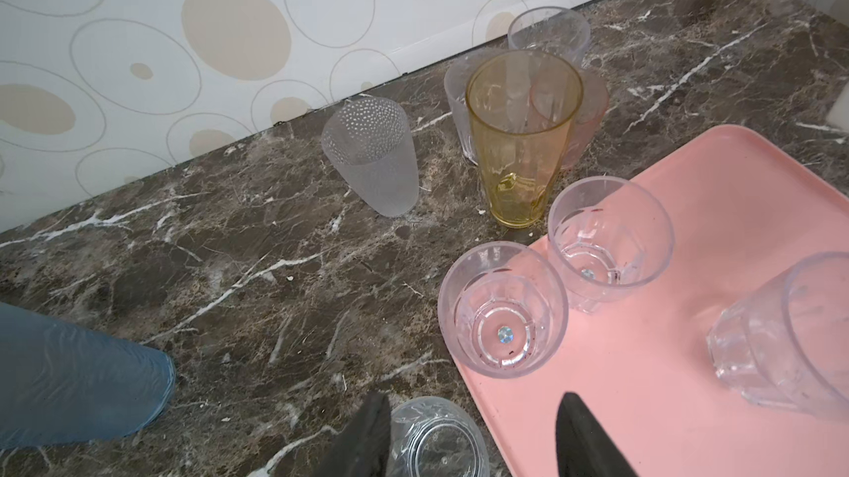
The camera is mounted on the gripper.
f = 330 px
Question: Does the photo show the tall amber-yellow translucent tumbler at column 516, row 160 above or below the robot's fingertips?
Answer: The tall amber-yellow translucent tumbler at column 516, row 160 appears above the robot's fingertips in the photo.

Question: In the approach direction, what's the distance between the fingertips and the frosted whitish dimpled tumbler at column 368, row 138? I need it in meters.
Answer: 0.258 meters or so.

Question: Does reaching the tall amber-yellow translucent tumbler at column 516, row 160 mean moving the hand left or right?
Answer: Hmm, right.

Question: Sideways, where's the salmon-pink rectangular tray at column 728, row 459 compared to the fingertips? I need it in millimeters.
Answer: 185 millimeters right, more or less.

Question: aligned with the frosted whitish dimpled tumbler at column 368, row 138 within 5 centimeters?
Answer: No.

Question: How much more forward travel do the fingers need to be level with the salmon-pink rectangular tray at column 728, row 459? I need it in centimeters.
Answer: Approximately 7.8 centimeters.

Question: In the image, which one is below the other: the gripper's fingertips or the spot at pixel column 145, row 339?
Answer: In the image, the gripper's fingertips are below the spot at pixel column 145, row 339.

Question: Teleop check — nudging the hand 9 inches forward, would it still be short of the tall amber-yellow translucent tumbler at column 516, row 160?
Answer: No.

